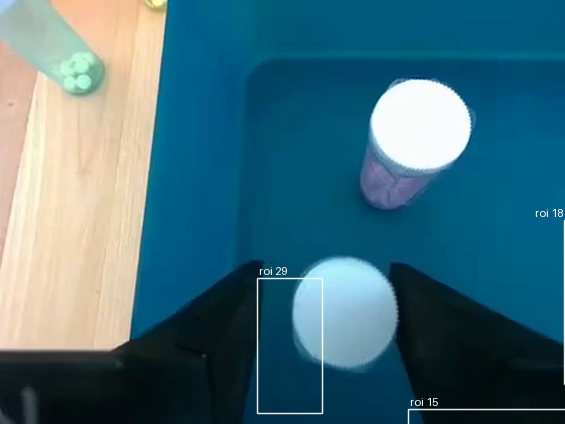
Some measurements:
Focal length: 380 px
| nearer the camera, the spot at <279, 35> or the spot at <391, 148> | spot at <391, 148> |
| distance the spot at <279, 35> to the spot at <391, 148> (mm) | 88 |
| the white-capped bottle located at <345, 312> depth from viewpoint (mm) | 95 |
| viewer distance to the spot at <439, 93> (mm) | 102 |
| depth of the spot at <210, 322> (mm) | 70 |
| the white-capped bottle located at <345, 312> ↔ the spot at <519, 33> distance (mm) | 141 |
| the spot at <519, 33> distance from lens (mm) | 154 |
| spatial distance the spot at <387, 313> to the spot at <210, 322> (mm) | 46 |
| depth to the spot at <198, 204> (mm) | 127 |
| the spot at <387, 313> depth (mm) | 94 |
